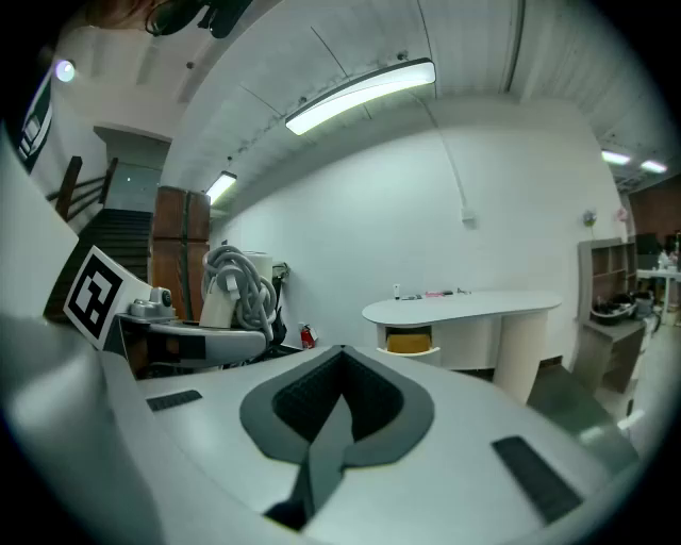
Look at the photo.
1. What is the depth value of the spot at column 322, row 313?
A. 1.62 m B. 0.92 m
A
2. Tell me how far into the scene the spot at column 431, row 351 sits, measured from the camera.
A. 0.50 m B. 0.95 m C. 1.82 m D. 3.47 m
A
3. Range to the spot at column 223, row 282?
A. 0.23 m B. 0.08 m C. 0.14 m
C
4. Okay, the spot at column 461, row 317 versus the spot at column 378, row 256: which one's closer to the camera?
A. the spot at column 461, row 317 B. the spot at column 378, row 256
A
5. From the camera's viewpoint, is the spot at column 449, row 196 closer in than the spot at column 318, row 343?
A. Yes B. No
A
